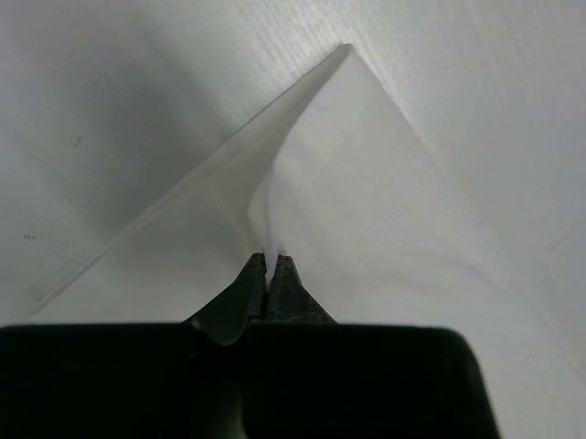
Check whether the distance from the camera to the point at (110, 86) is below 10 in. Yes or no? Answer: yes
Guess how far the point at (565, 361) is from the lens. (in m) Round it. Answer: 0.29 m
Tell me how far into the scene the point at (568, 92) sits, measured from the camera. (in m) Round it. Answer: 0.20 m
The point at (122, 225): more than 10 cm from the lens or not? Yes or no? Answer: yes
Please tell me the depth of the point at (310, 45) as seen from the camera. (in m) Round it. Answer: 0.17 m
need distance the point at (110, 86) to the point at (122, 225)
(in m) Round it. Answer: 0.07 m
